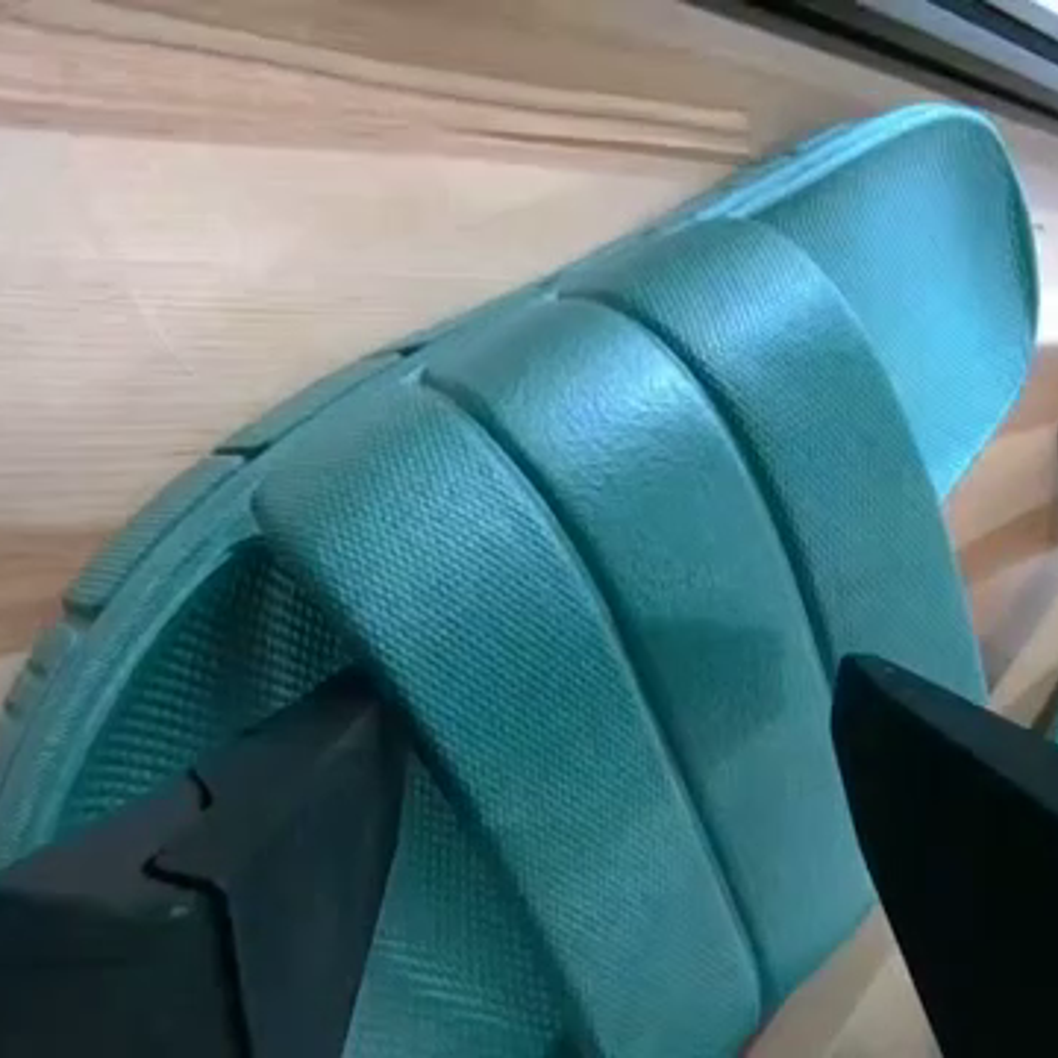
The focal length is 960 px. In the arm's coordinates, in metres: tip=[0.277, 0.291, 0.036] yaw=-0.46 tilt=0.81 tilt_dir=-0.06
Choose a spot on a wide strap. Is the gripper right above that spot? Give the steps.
Wide strap: pixel (609, 589)
Going straight down, the gripper lands at: (618, 697)
Offset right in the picture ~ -0.002 m
Offset up in the picture ~ 0.013 m
Picture right, in the arm's axes = (cos(yaw), sin(yaw)) = (cos(-0.46), sin(-0.46)) = (0.896, -0.444)
Picture up, in the arm's axes = (-sin(yaw), cos(yaw)) = (0.444, 0.896)
Move = offset right * picture right + offset up * picture up = -0.002 * (0.896, -0.444) + 0.013 * (0.444, 0.896) = (0.004, 0.013) m
New position = tip + move = (0.277, 0.291) + (0.004, 0.013) = (0.281, 0.304) m
Length of the move = sqrt(0.004**2 + 0.013**2) = 0.014 m
Lined up (within 0.02 m)? 0.014 < 0.02, so yes
